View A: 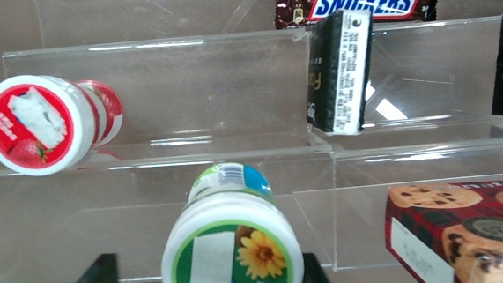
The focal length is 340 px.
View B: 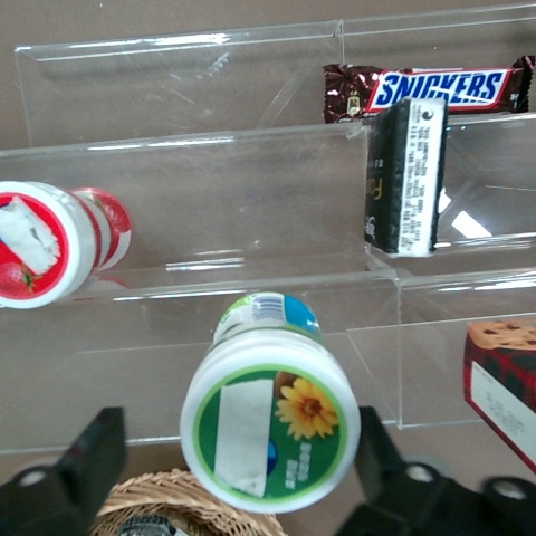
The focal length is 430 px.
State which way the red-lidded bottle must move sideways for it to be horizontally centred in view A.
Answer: right
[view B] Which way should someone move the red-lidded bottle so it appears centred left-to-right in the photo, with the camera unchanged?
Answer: right
